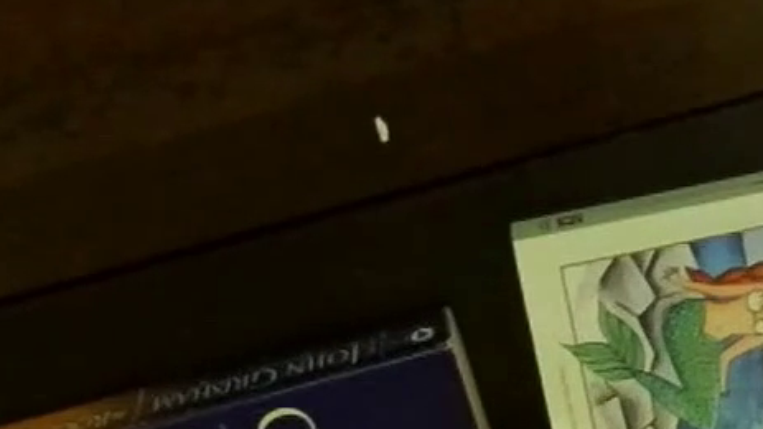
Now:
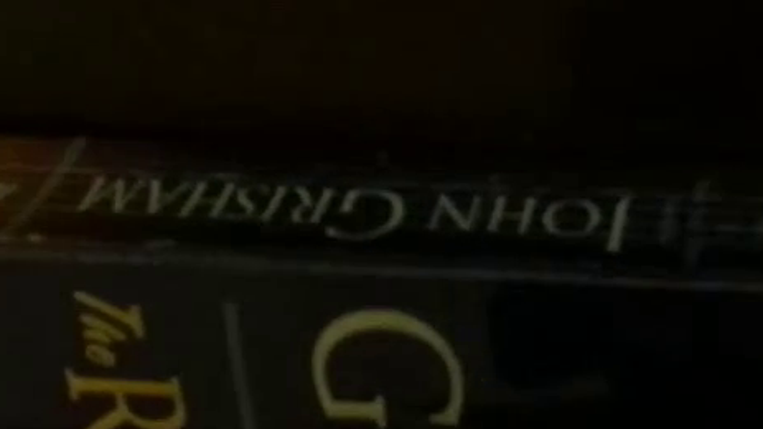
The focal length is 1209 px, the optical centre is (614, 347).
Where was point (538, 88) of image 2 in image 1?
[251, 334]
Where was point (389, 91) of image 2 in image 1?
[192, 346]
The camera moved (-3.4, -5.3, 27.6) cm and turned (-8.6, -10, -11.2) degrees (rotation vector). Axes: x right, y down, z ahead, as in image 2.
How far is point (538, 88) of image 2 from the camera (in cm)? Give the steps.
Match in image 1: (251, 334)
Lens distortion: small
Corrected for the turn = (251, 334) rotated by (8.6, 10, 11.2) degrees = (493, 106)
Disparity in x = 493 - 538 = -45 px
Pixels from centre = 493 - 614 = -121 px
Depth = (focal length × move right - pixels from centre × move ahead) / disparity = (1209 × (-3.4) - (-121) × 27.6) / (-45) = (-4110.6 - (-3339.6)) / (-45) = -771 / (-45) = 17.1 cm
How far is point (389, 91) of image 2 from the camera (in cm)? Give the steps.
Match in image 1: (192, 346)
Lens distortion: small
Corrected for the turn = (192, 346) rotated by (8.6, 10, 11.2) degrees = (437, 108)
Disparity in x = 437 - 389 = 48 px
Pixels from centre = 437 - 614 = -177 px
Depth = (focal length × move right - pixels from centre × move ahead) / disparity = (1209 × (-3.4) - (-177) × 27.6) / 48 = (-4110.6 - (-4885.2)) / 48 = 774.6 / 48 = 16.1 cm
